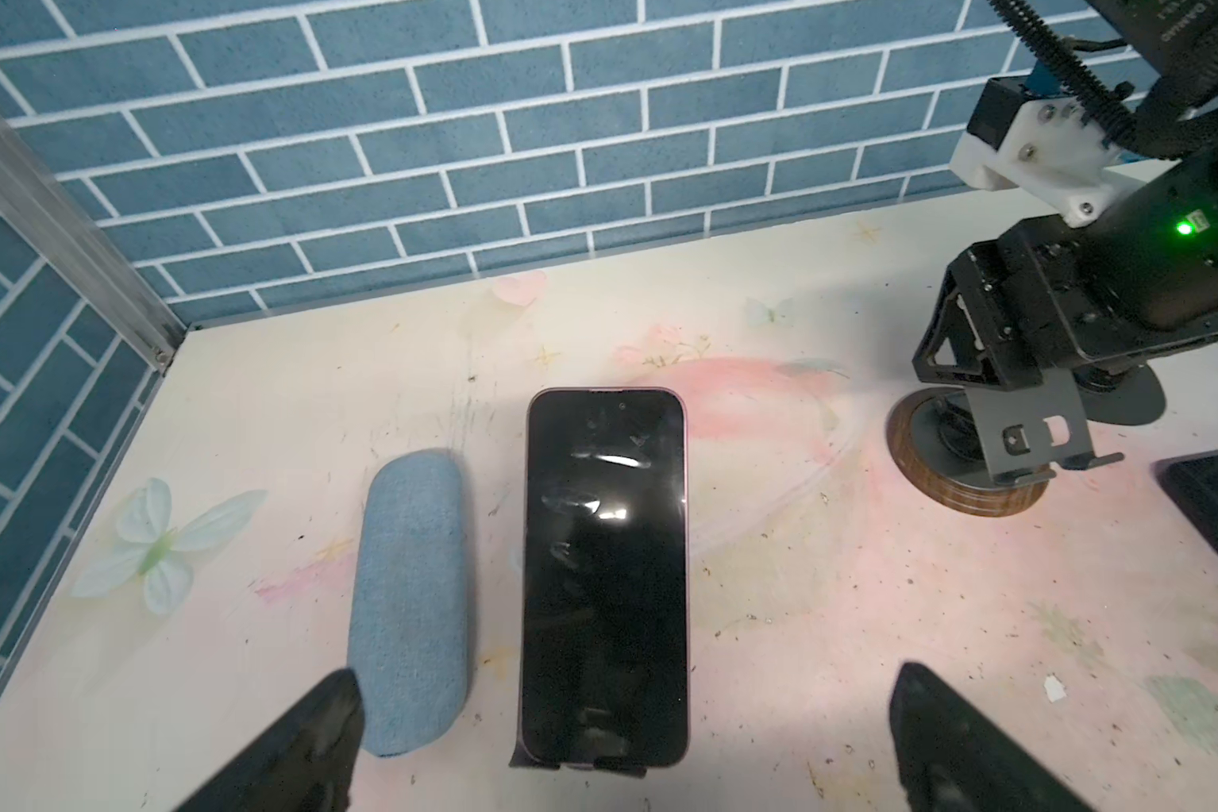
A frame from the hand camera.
Q1. How far should the jaws open to grab the dark-cased phone near column 603, row 618?
A) 4.1 cm
B) 6.9 cm
C) 2.5 cm
D) 1.5 cm
A1. B

